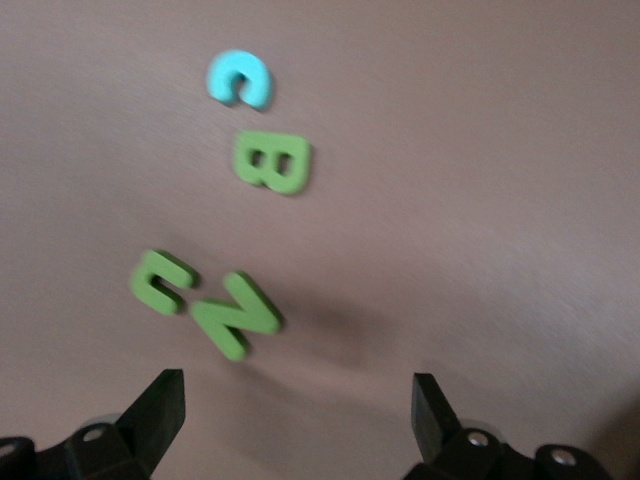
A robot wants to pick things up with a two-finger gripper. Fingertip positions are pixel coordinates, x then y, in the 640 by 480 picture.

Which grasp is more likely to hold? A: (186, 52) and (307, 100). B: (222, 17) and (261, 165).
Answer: A

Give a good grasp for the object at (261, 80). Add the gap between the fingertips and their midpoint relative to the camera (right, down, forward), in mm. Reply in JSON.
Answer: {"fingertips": [[191, 75], [296, 87]], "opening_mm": 47, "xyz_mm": [-35, -71, 169]}

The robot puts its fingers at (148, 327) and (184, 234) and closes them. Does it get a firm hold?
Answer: Yes

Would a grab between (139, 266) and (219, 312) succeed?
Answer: No

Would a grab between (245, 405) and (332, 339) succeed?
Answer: No

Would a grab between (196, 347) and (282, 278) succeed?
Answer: Yes

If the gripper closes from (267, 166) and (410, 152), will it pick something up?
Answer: No

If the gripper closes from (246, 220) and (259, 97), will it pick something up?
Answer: No

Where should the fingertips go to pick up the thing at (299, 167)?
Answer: [[262, 232], [290, 92]]

